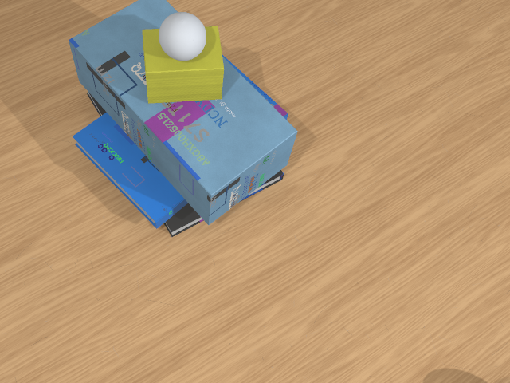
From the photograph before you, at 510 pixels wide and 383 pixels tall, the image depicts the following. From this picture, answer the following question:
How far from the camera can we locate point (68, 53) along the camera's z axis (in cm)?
75.9

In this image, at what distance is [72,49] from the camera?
646 millimetres

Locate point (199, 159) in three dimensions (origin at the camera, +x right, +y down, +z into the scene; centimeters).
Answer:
(-5.3, -3.1, 59.3)

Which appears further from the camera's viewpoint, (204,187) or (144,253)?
(144,253)

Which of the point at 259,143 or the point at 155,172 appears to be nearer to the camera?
the point at 259,143

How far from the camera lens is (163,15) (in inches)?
26.08

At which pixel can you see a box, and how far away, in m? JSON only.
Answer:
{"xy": [183, 74], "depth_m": 0.578}

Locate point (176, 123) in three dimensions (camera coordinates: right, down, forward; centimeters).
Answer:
(-7.6, -6.6, 60.7)

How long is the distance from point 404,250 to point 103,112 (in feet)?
1.222

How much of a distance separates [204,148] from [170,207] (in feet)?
0.282

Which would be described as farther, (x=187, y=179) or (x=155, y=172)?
(x=155, y=172)

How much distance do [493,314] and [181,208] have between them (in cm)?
35.4

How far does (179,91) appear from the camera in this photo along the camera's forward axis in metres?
0.601

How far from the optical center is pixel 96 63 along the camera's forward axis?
2.060 ft

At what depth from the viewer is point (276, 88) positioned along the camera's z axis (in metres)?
0.767

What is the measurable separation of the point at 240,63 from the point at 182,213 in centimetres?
22.2

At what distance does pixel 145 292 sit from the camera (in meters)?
0.642

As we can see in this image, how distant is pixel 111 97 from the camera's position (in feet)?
2.098
